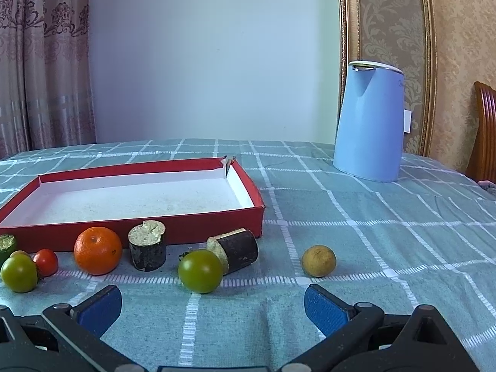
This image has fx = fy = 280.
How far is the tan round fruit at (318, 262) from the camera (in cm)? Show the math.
True size ~ 2.8 cm
Edge pixels: (318, 244), (318, 277)
Apparent size = 277 - 244 = 33 px
Distance from the camera = focal length * true size / apparent size = 280 * 2.8 / 33 = 23.8 cm
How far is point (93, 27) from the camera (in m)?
1.16
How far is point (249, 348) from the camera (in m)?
0.16
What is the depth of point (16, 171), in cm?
56.2
